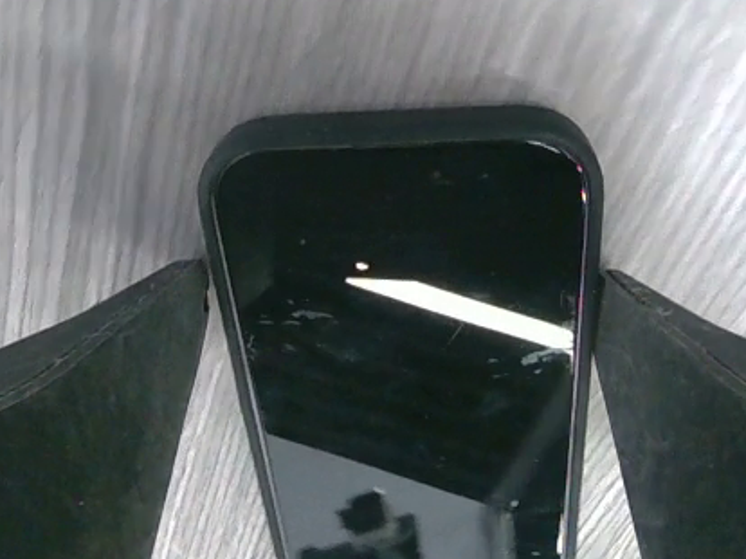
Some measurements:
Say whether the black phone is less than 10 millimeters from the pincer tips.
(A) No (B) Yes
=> A
